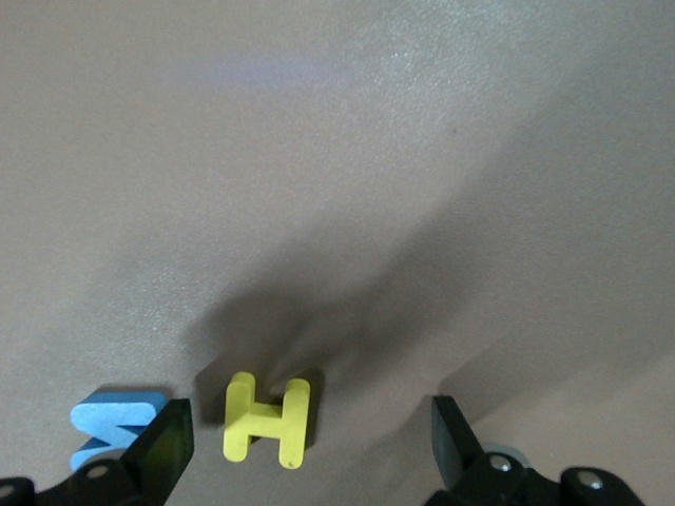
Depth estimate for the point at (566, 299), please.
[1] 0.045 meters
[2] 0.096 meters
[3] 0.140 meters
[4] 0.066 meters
3
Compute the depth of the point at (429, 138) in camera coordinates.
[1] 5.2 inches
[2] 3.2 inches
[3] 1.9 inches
1
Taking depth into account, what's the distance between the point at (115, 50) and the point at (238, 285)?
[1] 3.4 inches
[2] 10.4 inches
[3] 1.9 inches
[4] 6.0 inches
1
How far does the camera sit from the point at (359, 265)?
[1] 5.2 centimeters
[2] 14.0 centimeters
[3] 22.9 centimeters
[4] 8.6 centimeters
2
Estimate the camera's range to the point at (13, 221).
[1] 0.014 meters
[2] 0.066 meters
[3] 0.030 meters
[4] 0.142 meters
4
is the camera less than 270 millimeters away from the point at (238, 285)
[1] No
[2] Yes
2
